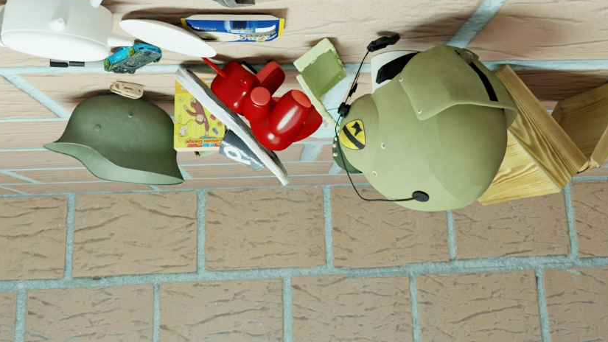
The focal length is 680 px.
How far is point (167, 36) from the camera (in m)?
0.93
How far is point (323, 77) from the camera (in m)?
1.06
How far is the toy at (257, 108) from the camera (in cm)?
111.9
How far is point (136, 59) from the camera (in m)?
1.01
